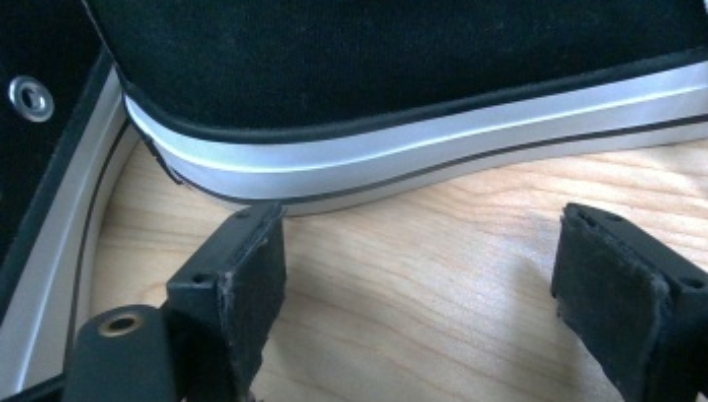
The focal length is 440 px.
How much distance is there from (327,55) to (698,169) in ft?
0.38

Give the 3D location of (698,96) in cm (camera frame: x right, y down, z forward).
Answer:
(9.1, -2.8, 11.2)

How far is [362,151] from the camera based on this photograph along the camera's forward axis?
117 mm

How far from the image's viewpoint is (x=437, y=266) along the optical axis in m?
0.13

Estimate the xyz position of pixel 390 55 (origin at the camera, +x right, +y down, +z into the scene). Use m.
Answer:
(0.009, -0.034, 0.103)

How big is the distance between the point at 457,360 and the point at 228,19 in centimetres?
10.5

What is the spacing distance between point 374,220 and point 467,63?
0.188ft

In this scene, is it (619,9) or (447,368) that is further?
(447,368)

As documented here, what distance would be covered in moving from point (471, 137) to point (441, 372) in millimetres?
66

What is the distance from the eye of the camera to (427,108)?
0.11 metres

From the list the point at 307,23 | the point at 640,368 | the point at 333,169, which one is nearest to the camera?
the point at 640,368

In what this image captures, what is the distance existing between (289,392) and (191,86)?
88 mm

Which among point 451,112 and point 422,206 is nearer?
point 451,112

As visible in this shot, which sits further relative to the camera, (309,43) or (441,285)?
(441,285)

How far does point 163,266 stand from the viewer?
15.0 cm

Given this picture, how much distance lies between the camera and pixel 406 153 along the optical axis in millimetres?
118

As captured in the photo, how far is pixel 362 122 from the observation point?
11.4 centimetres

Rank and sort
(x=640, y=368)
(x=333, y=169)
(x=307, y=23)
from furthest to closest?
(x=333, y=169), (x=307, y=23), (x=640, y=368)

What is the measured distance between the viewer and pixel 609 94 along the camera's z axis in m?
0.11

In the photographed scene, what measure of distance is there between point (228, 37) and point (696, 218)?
0.14 metres

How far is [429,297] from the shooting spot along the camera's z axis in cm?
13.0

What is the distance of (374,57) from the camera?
0.10 meters

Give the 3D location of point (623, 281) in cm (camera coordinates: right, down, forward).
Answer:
(4.6, 1.4, 7.2)
